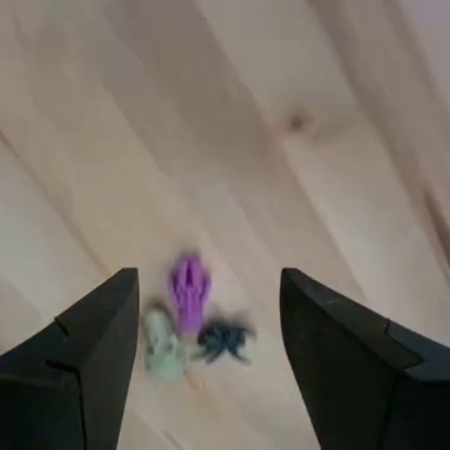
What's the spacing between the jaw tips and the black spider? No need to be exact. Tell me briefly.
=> 3 in.
